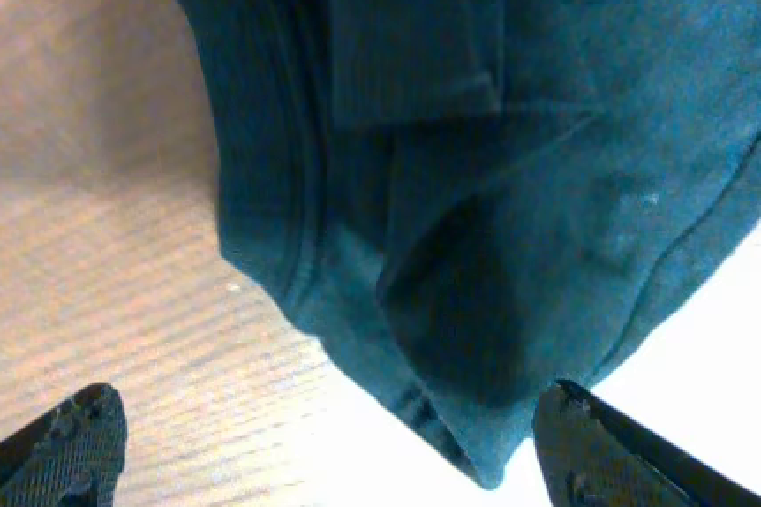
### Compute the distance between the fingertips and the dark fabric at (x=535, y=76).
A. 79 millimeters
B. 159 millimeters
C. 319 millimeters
A. 79 millimeters

